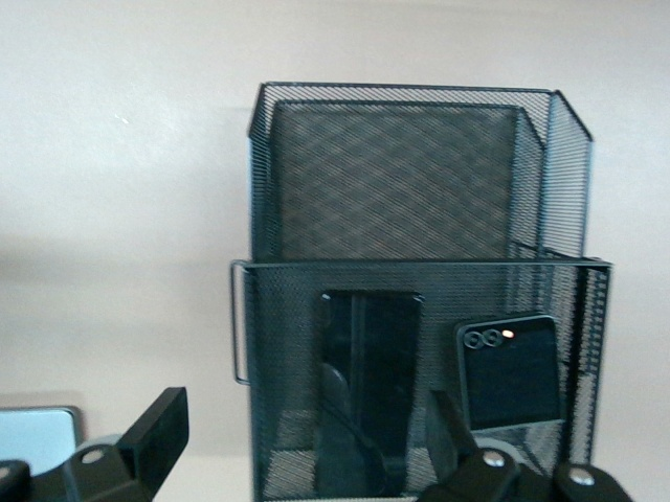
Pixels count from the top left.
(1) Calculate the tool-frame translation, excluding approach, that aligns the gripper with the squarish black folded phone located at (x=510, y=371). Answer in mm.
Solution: right by 136 mm; down by 40 mm
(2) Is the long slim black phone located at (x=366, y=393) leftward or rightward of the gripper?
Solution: right
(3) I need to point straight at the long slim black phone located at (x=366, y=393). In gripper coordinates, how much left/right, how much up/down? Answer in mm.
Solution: right by 33 mm; down by 58 mm
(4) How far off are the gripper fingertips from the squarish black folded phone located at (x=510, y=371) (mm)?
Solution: approx. 185 mm
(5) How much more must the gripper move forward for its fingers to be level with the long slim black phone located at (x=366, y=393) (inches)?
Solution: approx. 4.9 in
